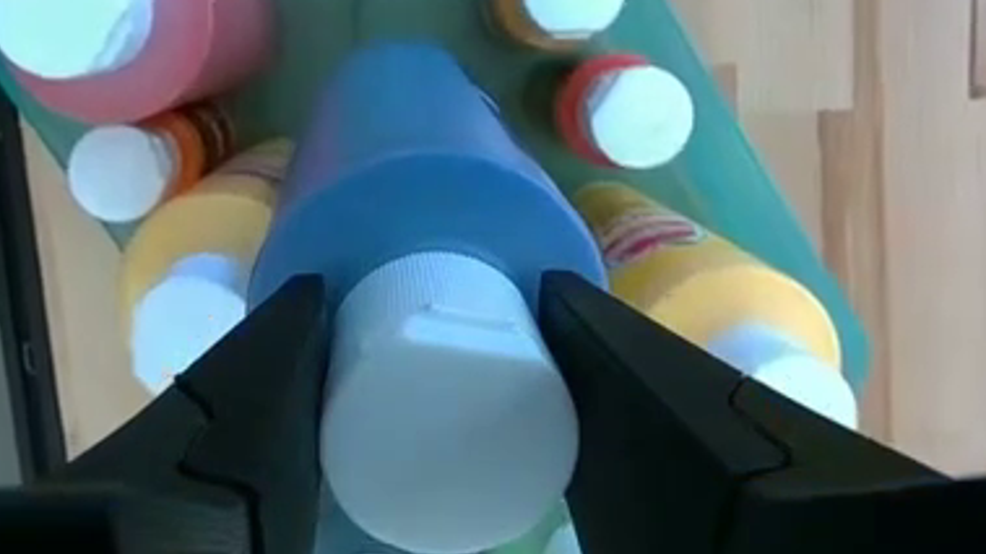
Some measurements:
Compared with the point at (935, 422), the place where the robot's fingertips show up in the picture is higher.
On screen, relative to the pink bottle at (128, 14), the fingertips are lower.
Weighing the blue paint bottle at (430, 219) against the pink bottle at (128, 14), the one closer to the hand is the blue paint bottle.
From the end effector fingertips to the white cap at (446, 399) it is 2 centimetres.
